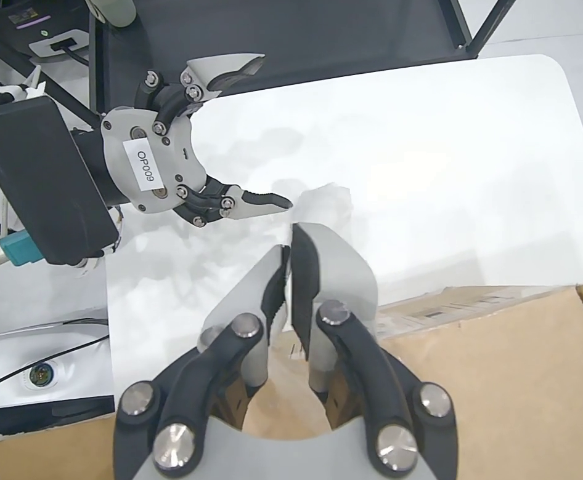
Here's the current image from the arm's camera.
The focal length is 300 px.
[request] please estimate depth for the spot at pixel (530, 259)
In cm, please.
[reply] Roughly 31.7 cm.
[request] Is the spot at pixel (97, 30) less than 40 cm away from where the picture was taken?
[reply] no
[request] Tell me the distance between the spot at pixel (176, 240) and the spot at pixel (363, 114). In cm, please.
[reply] About 27.1 cm.
